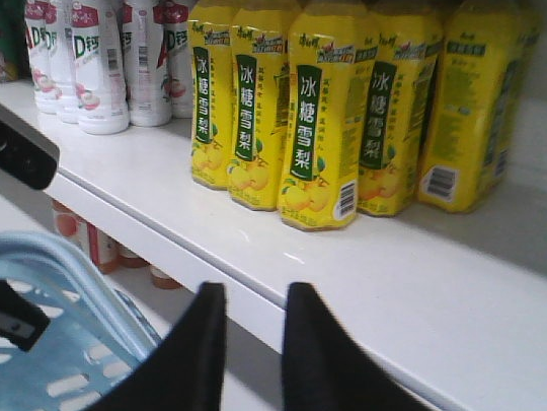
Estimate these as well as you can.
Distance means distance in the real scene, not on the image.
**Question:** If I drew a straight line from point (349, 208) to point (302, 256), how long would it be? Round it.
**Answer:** Roughly 6 cm

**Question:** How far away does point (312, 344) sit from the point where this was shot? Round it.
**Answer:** Roughly 9 cm

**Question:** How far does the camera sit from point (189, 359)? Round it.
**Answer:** Roughly 8 cm

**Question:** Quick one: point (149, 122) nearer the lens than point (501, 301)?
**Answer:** No

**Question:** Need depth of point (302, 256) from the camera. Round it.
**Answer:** Roughly 40 cm

